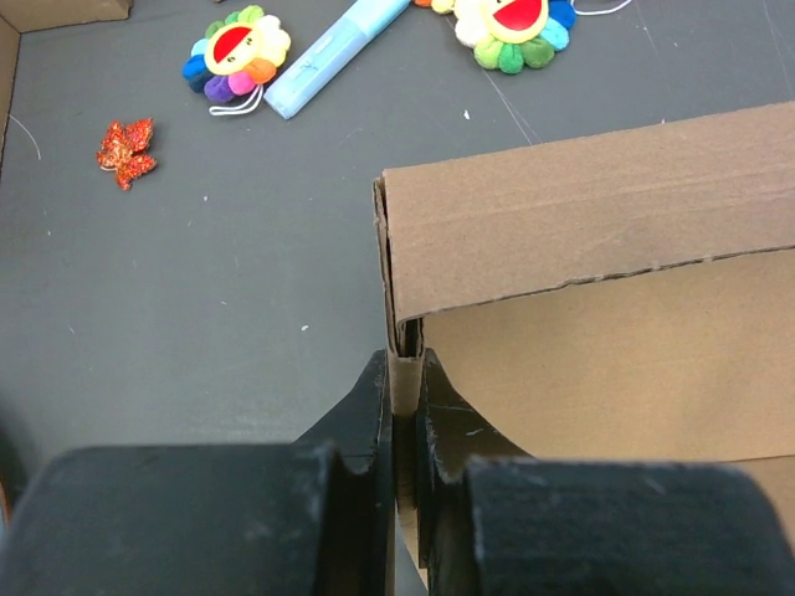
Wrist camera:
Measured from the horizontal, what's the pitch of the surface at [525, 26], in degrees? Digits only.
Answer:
20
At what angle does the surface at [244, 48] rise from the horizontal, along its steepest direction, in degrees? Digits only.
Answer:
3
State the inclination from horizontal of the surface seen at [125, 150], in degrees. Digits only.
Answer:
11
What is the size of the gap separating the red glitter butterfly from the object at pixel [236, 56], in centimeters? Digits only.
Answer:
3
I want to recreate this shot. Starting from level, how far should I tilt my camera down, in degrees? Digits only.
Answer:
75
